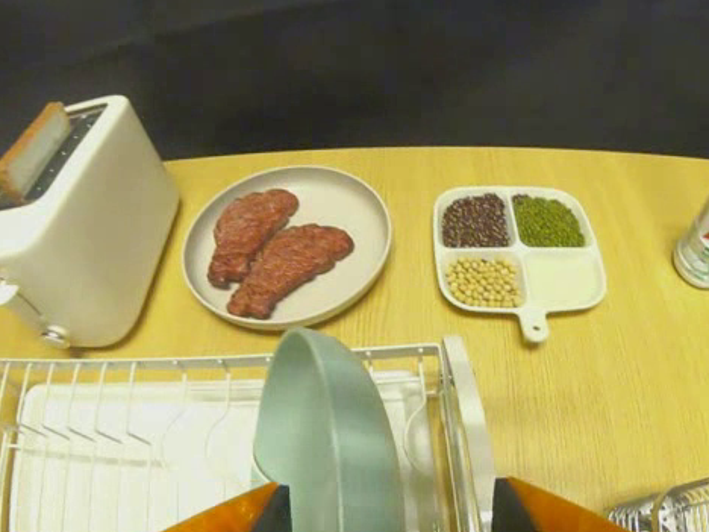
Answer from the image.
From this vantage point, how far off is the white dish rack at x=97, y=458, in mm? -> 333mm.
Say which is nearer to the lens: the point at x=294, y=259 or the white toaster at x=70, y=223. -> The white toaster at x=70, y=223.
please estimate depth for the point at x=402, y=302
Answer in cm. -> 42.4cm.
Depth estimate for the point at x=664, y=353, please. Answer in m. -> 0.358m.
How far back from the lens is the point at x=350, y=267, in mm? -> 444mm.
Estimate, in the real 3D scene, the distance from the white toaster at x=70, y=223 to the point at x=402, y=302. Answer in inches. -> 11.2in.
